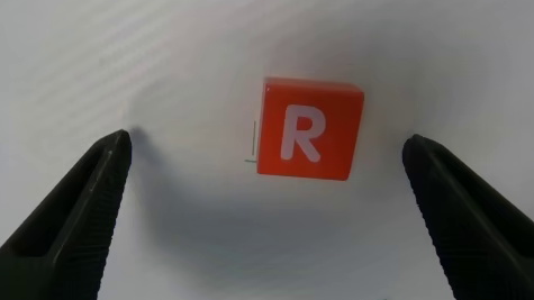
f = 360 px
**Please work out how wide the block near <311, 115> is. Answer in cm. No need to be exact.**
3cm

